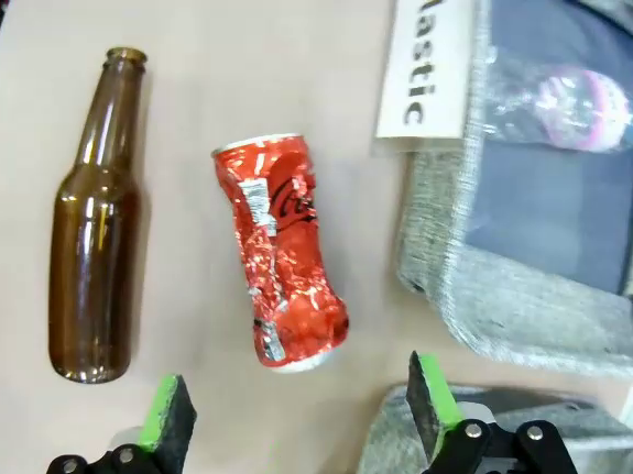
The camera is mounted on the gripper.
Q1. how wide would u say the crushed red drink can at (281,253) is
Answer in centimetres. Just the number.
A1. 4.4

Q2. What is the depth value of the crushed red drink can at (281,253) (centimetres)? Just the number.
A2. 20.5

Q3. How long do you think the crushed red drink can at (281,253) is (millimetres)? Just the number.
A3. 121

